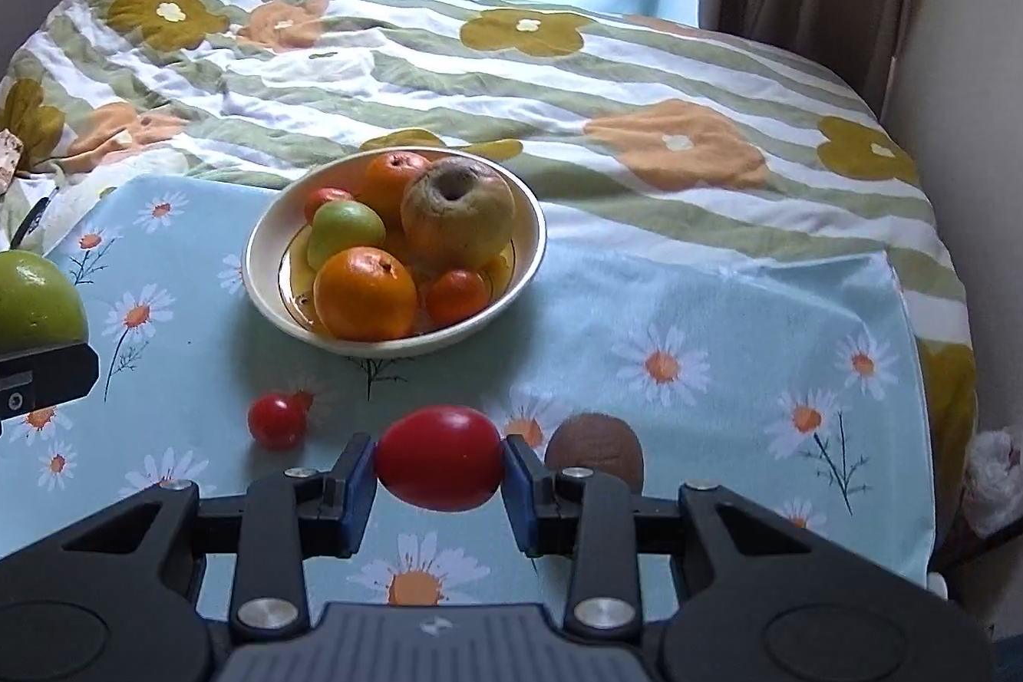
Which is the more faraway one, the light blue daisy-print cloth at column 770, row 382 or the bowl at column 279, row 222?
That would be the bowl.
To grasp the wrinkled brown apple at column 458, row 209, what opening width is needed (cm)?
Around 6.8 centimeters across.
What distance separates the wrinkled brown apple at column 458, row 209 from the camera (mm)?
Roughly 332 millimeters.
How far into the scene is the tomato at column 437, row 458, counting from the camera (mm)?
Estimated at 129 millimeters.
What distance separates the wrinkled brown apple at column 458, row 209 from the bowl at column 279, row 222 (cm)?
It comes to 14.5 centimeters.
